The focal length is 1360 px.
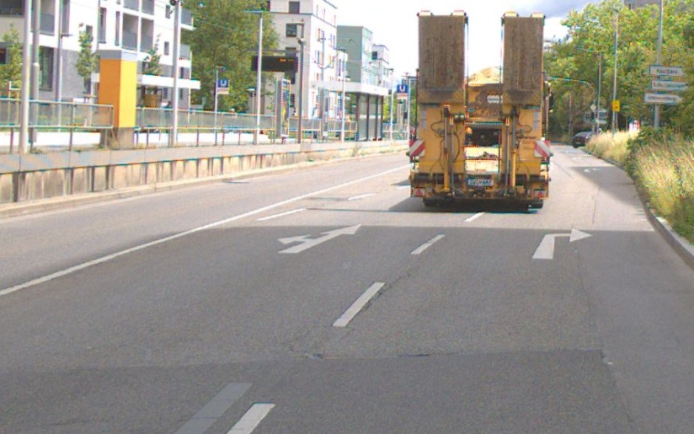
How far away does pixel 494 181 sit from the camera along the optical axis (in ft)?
80.0

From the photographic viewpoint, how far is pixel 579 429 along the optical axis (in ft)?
23.5

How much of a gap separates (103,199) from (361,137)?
134ft

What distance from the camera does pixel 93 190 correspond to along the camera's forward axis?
90.5 ft

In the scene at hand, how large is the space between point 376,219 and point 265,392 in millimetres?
15032

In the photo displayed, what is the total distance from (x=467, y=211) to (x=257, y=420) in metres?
18.5

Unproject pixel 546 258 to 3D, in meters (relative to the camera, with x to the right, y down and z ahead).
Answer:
(2.38, 0.48, 16.26)

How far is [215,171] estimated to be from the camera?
3716cm

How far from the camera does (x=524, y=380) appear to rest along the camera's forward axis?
8382mm

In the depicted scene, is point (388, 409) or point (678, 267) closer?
point (388, 409)

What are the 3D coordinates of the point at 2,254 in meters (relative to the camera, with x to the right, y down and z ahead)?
(-3.94, 0.39, 16.50)

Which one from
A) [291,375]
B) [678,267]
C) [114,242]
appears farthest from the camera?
[114,242]

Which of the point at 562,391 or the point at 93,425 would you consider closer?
the point at 93,425

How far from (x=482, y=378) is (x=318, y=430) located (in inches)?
66.0

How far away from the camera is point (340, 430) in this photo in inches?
283

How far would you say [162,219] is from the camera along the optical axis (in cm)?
2273

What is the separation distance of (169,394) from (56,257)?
28.0 ft

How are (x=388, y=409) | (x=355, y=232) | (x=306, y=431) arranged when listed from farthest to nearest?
(x=355, y=232) > (x=388, y=409) > (x=306, y=431)

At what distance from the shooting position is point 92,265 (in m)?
15.3

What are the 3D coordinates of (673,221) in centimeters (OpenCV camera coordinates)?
(489, 9, 2008)

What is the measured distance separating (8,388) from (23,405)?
1.81 feet

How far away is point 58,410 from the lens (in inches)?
296

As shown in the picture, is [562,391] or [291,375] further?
[291,375]
